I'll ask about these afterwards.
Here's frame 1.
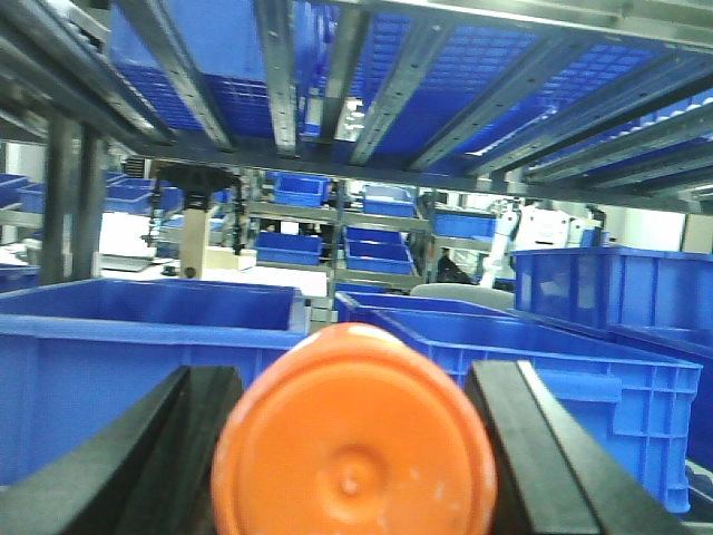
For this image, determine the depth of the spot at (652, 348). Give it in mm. 936 millimeters
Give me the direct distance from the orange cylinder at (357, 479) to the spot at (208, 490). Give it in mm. 26 millimeters
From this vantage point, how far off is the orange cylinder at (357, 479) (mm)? 85 millimeters
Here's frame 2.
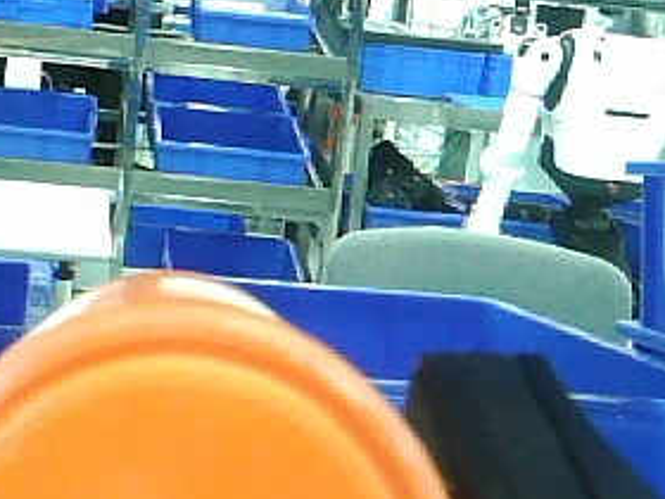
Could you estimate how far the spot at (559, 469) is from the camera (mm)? 105 millimeters
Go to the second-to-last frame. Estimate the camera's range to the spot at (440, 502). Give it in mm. 84 millimeters
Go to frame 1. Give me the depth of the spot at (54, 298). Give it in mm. 730 millimeters
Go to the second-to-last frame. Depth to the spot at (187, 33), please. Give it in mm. 820 millimeters
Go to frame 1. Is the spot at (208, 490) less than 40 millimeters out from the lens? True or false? False
